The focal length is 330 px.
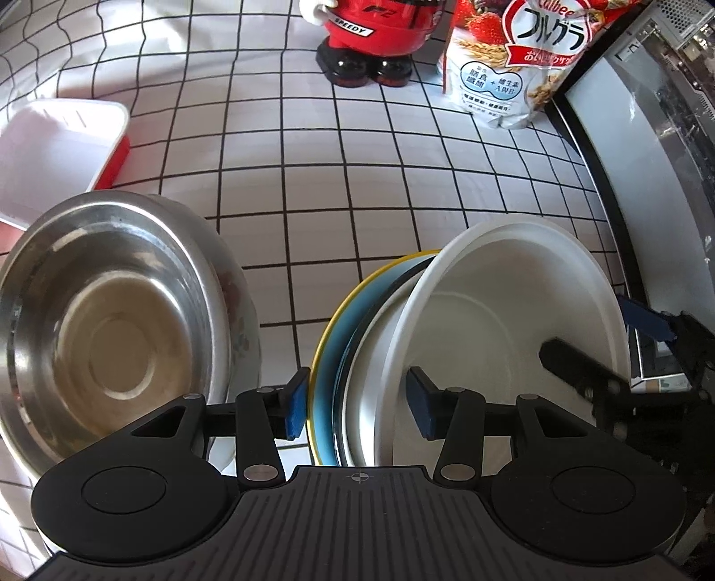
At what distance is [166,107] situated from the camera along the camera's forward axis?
0.738 ft

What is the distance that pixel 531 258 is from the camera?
139 mm

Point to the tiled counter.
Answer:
(357, 178)

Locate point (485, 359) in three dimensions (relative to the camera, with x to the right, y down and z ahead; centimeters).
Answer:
(6.7, 3.5, 16.5)

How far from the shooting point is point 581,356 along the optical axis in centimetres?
13.4

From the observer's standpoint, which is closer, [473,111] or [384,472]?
[384,472]

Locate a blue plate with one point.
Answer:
[330, 353]

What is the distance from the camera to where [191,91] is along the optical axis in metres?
0.234

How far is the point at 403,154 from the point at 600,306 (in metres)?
0.196

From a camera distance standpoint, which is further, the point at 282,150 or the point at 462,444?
the point at 282,150

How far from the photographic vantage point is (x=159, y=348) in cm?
17.7

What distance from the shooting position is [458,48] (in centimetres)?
21.6

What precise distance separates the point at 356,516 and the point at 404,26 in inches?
11.11

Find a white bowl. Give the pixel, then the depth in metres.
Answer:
(506,313), 0.162 metres

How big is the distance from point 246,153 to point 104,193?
119mm

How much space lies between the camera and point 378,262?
23.2 centimetres

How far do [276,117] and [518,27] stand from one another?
21.7 cm

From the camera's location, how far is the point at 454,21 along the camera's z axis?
0.626 feet

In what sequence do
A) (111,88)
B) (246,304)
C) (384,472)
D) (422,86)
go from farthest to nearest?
1. (422,86)
2. (111,88)
3. (246,304)
4. (384,472)

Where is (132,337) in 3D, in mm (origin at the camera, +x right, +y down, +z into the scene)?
(-141, 28, 174)
